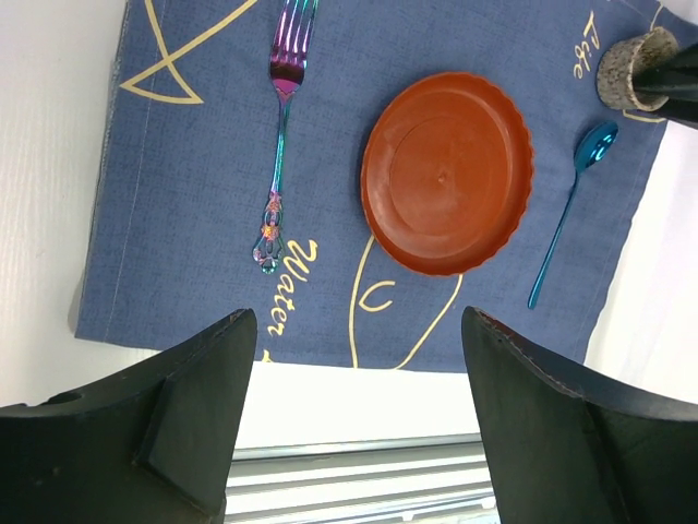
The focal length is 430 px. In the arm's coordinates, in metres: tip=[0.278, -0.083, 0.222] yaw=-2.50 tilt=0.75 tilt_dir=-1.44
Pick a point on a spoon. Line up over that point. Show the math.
Spoon: pixel (600, 139)
Spot straight below the gripper: (252, 233)
Gap right in the image ~ 0.348 m
Gap up in the image ~ 0.073 m
Image right, in the arm's axes = (cos(yaw), sin(yaw)) = (cos(-2.50), sin(-2.50)) = (-0.801, -0.598)
Image up, in the arm's axes = (-sin(yaw), cos(yaw)) = (0.598, -0.801)
Move = gap right * image right + gap up * image up = 0.348 * (-0.801, -0.598) + 0.073 * (0.598, -0.801) = (-0.235, -0.267) m
Goal = tip + move = (0.278, -0.083) + (-0.235, -0.267) = (0.043, -0.350) m
Distance to move = sqrt((-0.235)**2 + (-0.267)**2) = 0.356 m
Lined up before the move (within 0.02 m)? 0.356 >= 0.02, so no
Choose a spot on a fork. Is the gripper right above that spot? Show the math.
Fork: pixel (291, 38)
Spot straight below the gripper: (252, 233)
Gap right in the image ~ 0.035 m
Gap up in the image ~ 0.141 m
Image right, in the arm's axes = (cos(yaw), sin(yaw)) = (cos(-2.50), sin(-2.50)) = (-0.801, -0.598)
Image up, in the arm's axes = (-sin(yaw), cos(yaw)) = (0.598, -0.801)
Move = gap right * image right + gap up * image up = 0.035 * (-0.801, -0.598) + 0.141 * (0.598, -0.801) = (0.056, -0.134) m
Goal = tip + move = (0.278, -0.083) + (0.056, -0.134) = (0.334, -0.217) m
Distance to move = sqrt(0.056**2 + (-0.134)**2) = 0.145 m
Lined up (within 0.02 m)? 0.145 >= 0.02, so no
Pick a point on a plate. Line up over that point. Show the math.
Plate: pixel (447, 169)
Spot straight below the gripper: (252, 233)
Gap right in the image ~ 0.175 m
Gap up in the image ~ 0.045 m
Image right, in the arm's axes = (cos(yaw), sin(yaw)) = (cos(-2.50), sin(-2.50)) = (-0.801, -0.598)
Image up, in the arm's axes = (-sin(yaw), cos(yaw)) = (0.598, -0.801)
Move = gap right * image right + gap up * image up = 0.175 * (-0.801, -0.598) + 0.045 * (0.598, -0.801) = (-0.113, -0.141) m
Goal = tip + move = (0.278, -0.083) + (-0.113, -0.141) = (0.165, -0.224) m
Distance to move = sqrt((-0.113)**2 + (-0.141)**2) = 0.181 m
Lined up before the move (within 0.02 m)? 0.181 >= 0.02, so no
